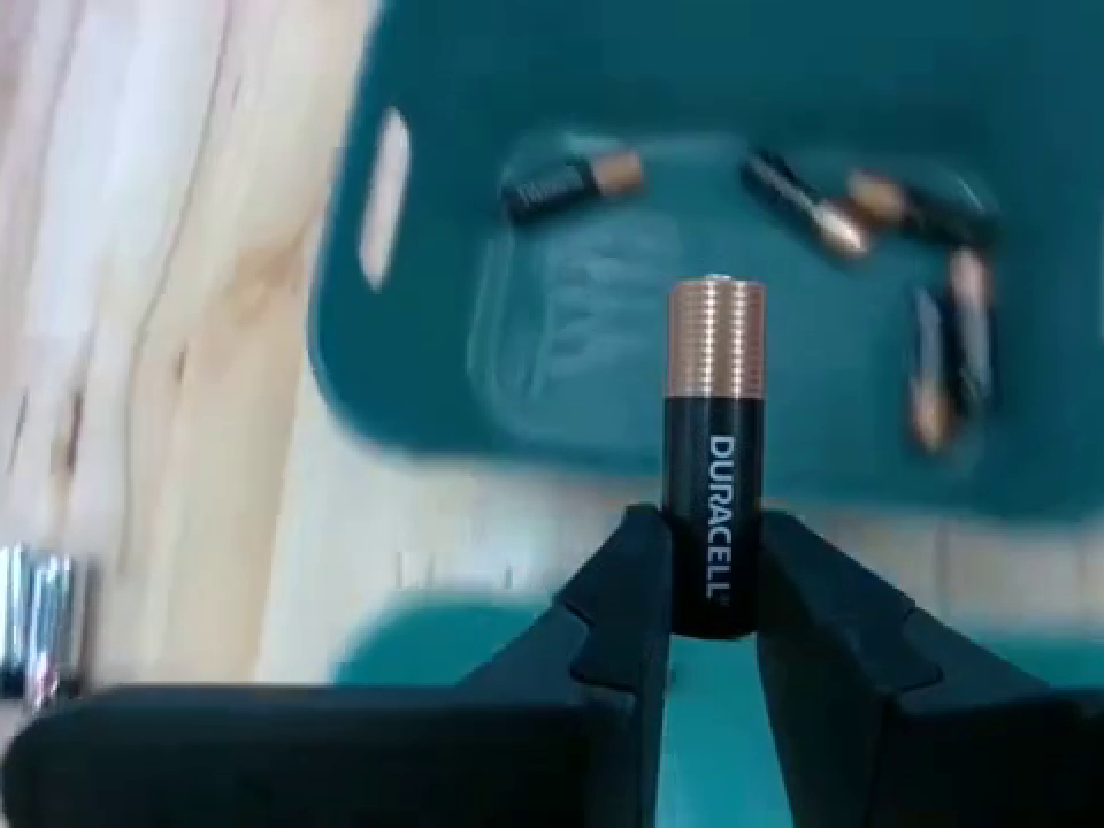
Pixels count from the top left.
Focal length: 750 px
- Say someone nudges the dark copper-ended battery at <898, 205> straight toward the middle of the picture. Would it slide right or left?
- Left.
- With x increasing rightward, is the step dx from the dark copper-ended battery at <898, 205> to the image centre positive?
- No.
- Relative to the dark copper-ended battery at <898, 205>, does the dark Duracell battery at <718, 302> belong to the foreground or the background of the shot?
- The foreground.
